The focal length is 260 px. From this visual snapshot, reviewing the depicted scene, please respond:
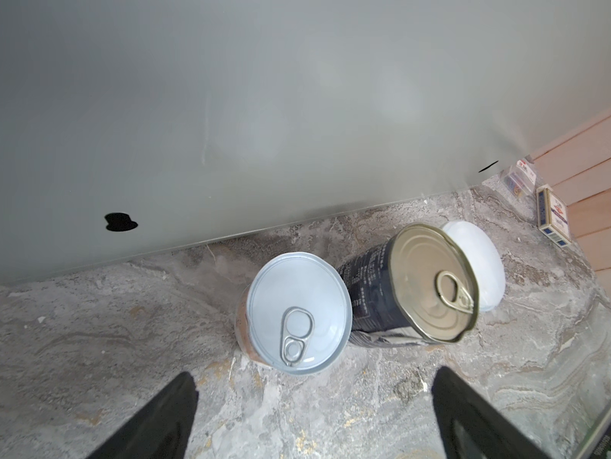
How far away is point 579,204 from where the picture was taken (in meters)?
0.53

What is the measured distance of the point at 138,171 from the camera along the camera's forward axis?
114mm

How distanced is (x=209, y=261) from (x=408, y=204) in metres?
0.25

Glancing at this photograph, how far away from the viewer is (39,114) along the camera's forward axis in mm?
79

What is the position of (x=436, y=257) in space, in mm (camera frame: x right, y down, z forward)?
(89, 18, 172)

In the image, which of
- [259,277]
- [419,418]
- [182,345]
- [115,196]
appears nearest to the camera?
[115,196]

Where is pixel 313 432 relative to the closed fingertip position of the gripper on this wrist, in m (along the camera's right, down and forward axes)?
(0.004, 0.098, 0.109)

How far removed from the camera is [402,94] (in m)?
0.13

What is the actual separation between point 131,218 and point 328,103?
0.393ft

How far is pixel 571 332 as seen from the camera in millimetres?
376

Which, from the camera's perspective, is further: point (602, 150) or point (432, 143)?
point (602, 150)

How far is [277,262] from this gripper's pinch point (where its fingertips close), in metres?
0.09

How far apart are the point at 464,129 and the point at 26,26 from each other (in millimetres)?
226

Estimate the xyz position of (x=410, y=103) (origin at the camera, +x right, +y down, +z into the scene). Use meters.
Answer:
(0.056, -0.062, 0.136)

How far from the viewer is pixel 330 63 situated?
3.79 inches

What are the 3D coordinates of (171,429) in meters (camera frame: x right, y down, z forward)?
(-0.040, 0.056, 0.077)

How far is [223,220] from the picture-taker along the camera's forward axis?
191 mm

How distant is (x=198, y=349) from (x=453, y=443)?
0.17 metres

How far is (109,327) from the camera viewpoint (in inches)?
7.10

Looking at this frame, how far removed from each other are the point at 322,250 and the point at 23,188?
0.681 feet

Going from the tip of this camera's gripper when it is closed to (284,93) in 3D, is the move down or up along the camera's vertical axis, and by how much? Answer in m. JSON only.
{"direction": "up", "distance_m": 0.103}

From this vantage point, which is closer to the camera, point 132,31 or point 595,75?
point 132,31

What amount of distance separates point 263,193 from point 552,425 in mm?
429

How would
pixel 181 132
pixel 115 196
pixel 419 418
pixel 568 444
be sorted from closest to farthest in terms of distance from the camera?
1. pixel 181 132
2. pixel 115 196
3. pixel 419 418
4. pixel 568 444

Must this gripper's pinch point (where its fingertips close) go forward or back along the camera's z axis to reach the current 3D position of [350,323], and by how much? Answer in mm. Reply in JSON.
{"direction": "forward", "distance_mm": 85}

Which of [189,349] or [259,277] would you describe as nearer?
[259,277]

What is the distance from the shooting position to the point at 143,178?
0.389 feet
